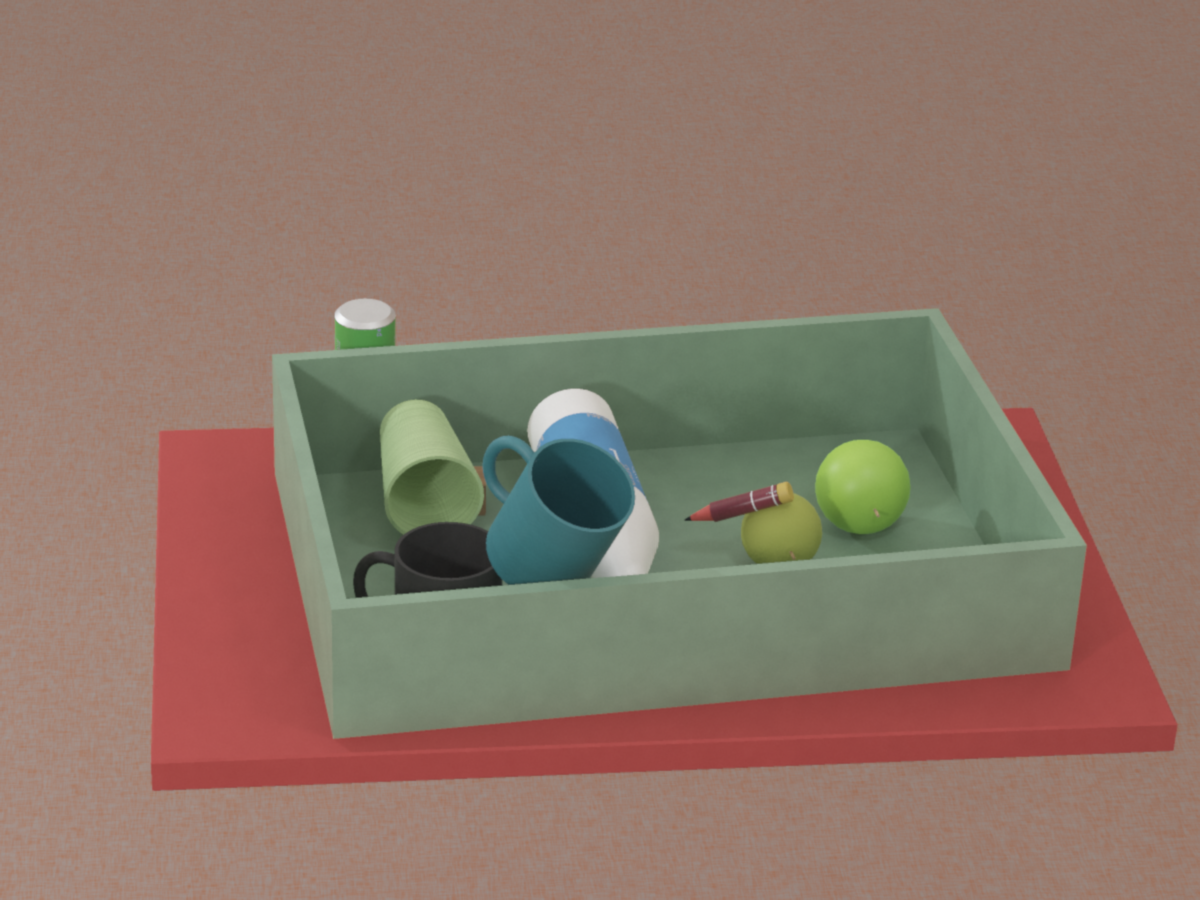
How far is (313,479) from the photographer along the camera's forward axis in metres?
2.485

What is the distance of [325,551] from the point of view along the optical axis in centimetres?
239.4

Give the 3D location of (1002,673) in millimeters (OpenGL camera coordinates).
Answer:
(325, -180, -2487)

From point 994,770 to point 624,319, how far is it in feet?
3.744

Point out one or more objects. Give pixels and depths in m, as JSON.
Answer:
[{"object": "cup", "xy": [426, 469], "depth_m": 2.671}, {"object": "marker", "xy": [745, 503], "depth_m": 2.565}]

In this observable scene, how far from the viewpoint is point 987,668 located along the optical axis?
2.482 meters

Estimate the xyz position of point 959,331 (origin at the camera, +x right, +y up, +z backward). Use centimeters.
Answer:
(51.8, 17.1, -444.4)

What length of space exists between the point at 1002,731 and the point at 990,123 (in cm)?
276.4

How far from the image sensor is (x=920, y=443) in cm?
279.7

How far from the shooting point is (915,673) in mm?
2469

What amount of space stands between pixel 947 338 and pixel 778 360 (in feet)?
0.497

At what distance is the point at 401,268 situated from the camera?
455.5 centimetres

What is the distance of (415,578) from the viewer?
240.7cm

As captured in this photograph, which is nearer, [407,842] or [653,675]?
[653,675]

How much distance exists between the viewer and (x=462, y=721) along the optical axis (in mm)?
2402

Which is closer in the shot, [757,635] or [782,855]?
[757,635]

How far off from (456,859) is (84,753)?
464 millimetres
